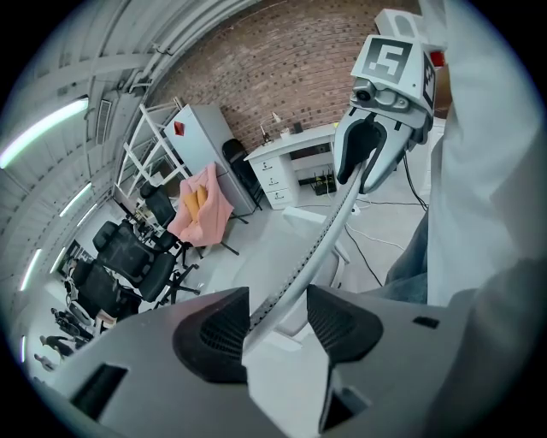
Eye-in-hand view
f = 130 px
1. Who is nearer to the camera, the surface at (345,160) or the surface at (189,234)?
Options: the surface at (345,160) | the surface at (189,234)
the surface at (345,160)
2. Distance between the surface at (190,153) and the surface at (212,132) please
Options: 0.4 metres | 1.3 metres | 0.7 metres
0.4 metres
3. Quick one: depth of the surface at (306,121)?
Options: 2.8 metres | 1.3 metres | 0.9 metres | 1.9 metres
1.3 metres
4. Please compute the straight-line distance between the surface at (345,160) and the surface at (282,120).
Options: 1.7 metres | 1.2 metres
1.7 metres
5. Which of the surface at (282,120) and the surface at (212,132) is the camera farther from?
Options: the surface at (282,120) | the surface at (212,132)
the surface at (282,120)
